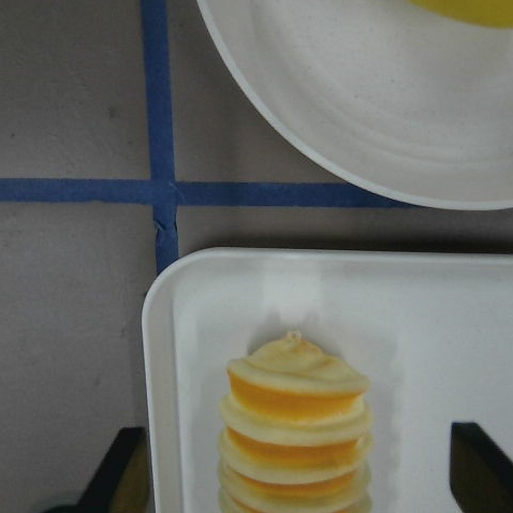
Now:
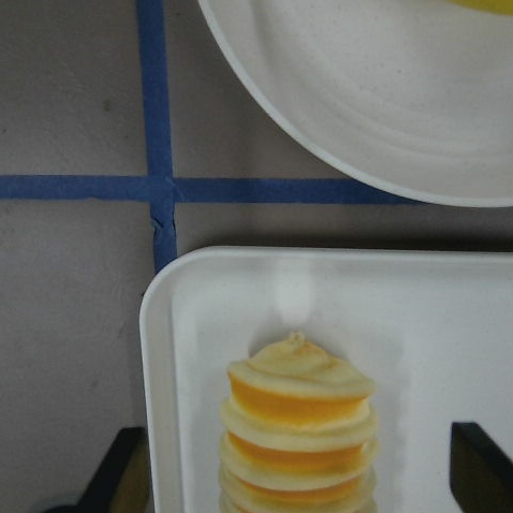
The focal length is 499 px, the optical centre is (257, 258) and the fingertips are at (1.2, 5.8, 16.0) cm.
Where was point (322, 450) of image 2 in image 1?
[318, 444]
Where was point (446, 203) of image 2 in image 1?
[437, 206]
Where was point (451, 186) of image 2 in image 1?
[441, 190]
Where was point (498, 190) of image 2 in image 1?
[486, 194]
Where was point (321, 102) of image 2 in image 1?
[318, 110]
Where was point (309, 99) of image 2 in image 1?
[306, 107]
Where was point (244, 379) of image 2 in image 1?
[243, 376]
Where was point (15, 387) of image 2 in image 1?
[19, 386]
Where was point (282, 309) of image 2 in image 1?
[280, 309]
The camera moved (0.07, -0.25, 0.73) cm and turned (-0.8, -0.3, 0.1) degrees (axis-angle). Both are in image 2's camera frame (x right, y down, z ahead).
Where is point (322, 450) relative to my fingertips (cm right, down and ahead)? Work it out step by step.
Same point in image 1: (318, 444)
Lens distortion: small
With the camera's turn undone = (318, 444) rotated by (0.8, 0.3, -0.1) degrees = (321, 436)
Disparity in y = 436 - 450 = -14 px
Pixels from centre = 436 - 258 = 178 px
Depth = (focal length * move down - pixels from centre * move ahead) / disparity = (499 * (-0.25) - 178 * 0.73) / (-14) = (-124.75 - 129.94) / (-14) = -254.69 / (-14) = 18.2 cm
Right of the camera = (x - centre x) * depth / focal length = (322 - 257) * 18.2 / 499 = 2.4 cm
Down from the camera = (y - centre y) * depth / focal length = (450 - 258) * 18.2 / 499 = 7.0 cm
From the fingertips = (right, down, depth) - fingertips = (2.4, 7.0, 18.2) - (1.2, 5.8, 16.0) = (1.2, 1.2, 2.2) cm
Would closing now pinch that exact spot? no
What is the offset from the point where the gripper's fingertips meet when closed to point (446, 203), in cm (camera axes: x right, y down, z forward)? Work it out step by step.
Same point in image 1: (437, 206)
Lens distortion: small
With the camera's turn undone = (437, 206) rotated by (0.8, 0.3, -0.1) degrees = (440, 199)
Disparity in x = 440 - 446 = -6 px, too small to triangulate
Estimated depth ≈ 16.6 cm
Right of the camera = (x - centre x) * depth / focal length = (446 - 257) * 16.6 / 499 = 6.3 cm
Down from the camera = (y - centre y) * depth / focal length = (203 - 258) * 16.6 / 499 = -1.8 cm
From the fingertips = (right, down, depth) - fingertips = (6.3, -1.8, 16.6) - (1.2, 5.8, 16.0) = (5.1, -7.6, 0.6) cm
Would closing now pinch that exact spot? no
